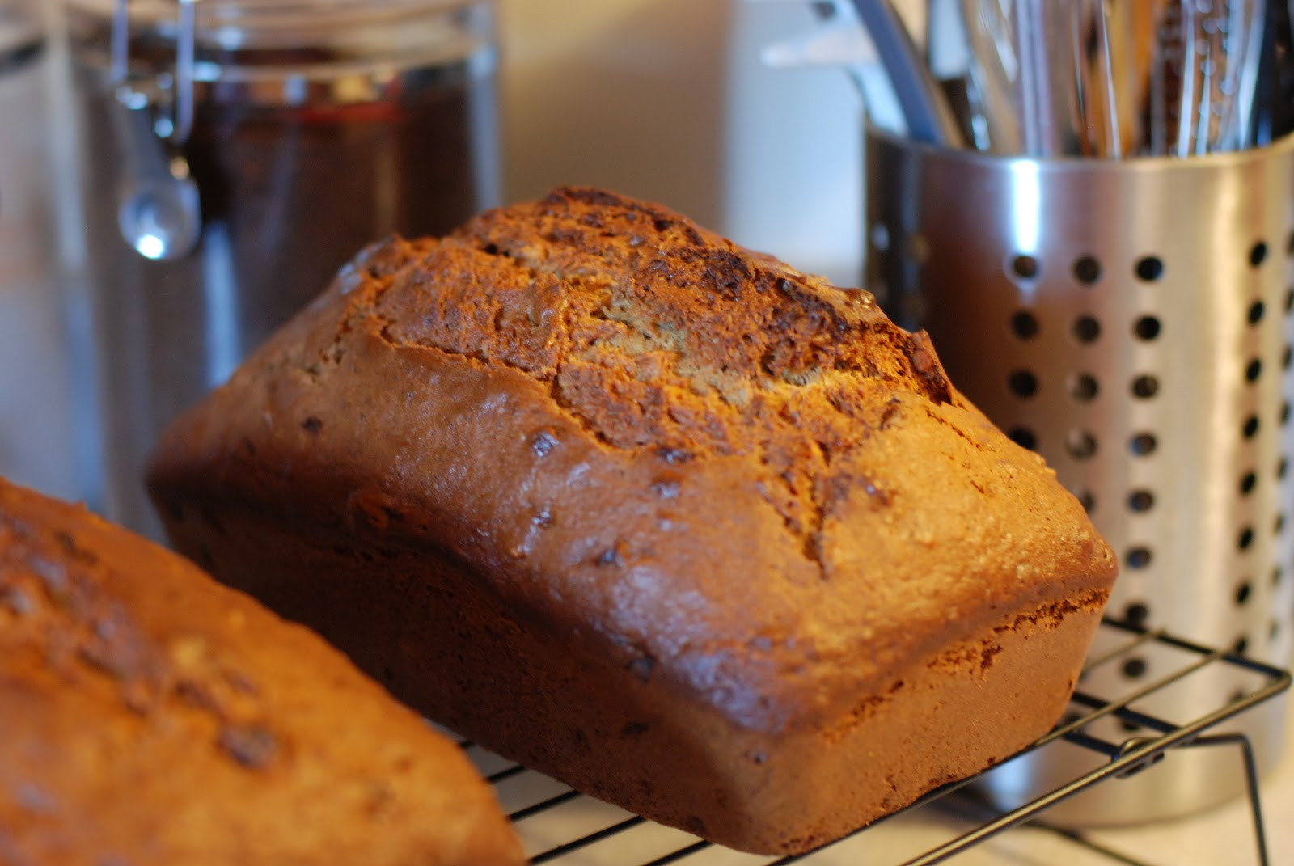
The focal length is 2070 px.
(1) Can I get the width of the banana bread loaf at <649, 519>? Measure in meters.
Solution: 0.114 metres
